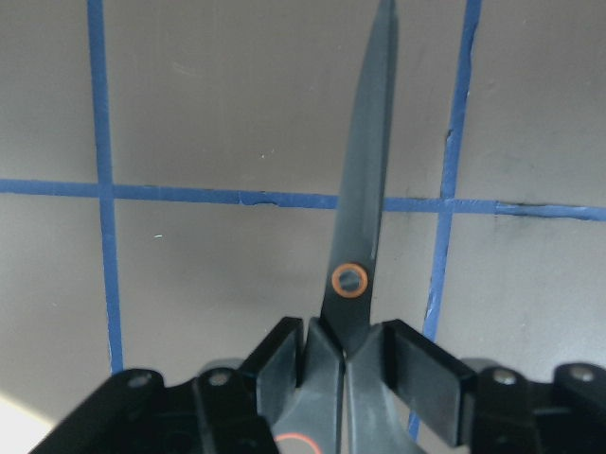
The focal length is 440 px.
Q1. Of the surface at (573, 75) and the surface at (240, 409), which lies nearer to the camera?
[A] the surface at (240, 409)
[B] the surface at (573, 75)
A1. A

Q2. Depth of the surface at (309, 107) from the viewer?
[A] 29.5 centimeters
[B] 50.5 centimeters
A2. A

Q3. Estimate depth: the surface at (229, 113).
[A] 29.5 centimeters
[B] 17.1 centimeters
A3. A

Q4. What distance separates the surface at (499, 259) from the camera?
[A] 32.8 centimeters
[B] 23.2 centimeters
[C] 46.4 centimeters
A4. A

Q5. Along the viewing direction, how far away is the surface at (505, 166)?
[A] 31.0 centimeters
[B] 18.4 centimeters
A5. A

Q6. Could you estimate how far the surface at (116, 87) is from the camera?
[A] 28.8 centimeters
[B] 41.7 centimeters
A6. A

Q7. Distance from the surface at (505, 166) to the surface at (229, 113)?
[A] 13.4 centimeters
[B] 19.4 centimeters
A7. B

